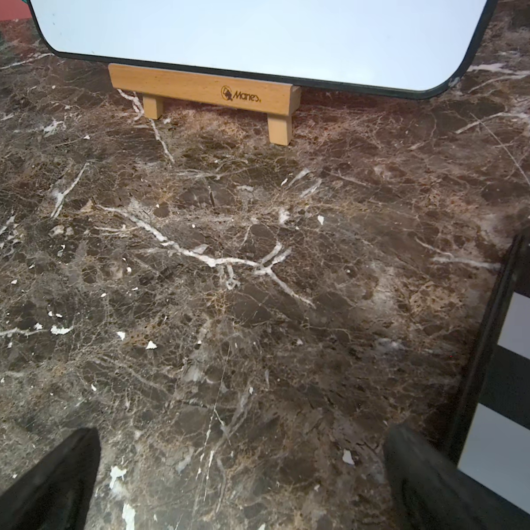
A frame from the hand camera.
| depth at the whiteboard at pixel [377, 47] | 8 inches |
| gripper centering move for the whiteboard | 4 inches right, then 5 inches up |
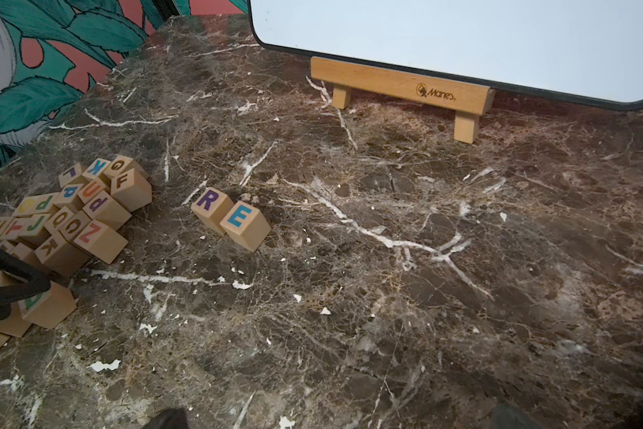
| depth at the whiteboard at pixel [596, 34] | 9 inches |
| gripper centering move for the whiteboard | 7 inches right, then 5 inches up |
